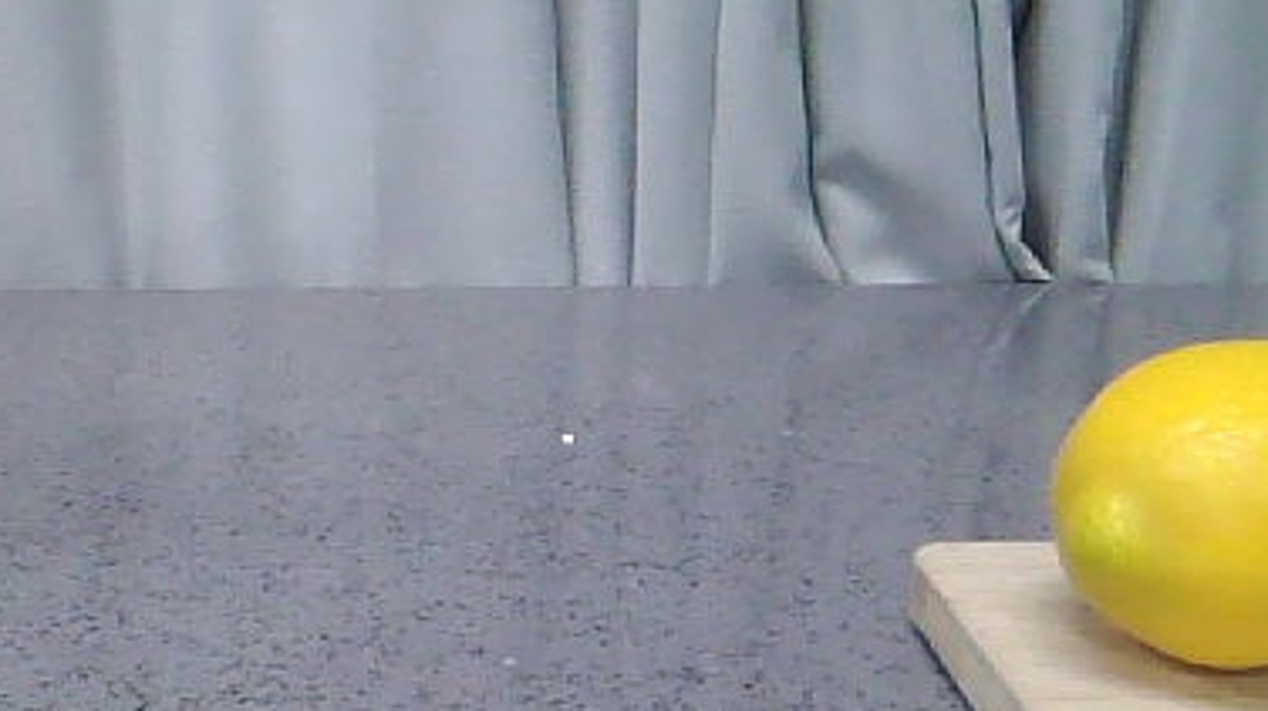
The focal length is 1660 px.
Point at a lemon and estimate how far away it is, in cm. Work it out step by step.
Location: (1252, 490)
Opposite edges: (1256, 342), (1256, 665)
Apparent size = 665 − 342 = 323 px
Real size ≈ 6.5 cm
Distance = focal length × real size / apparent size = 1660 × 6.5 / 323 = 33.4 cm
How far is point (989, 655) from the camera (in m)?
0.346
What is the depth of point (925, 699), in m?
0.367
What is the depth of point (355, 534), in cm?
46.0
